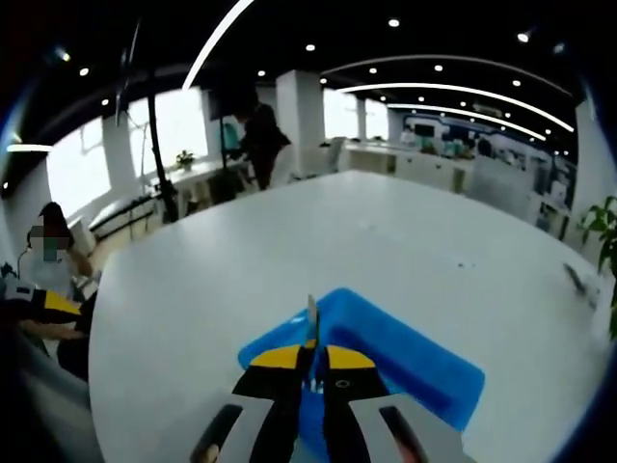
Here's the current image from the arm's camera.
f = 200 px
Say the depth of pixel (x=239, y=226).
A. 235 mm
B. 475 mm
B
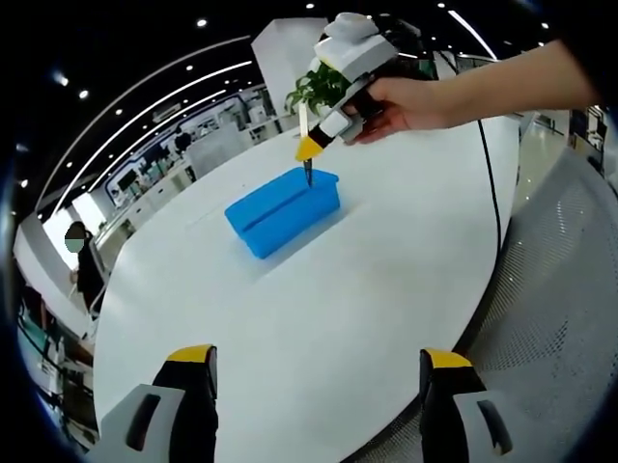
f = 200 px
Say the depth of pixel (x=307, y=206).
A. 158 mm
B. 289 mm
B
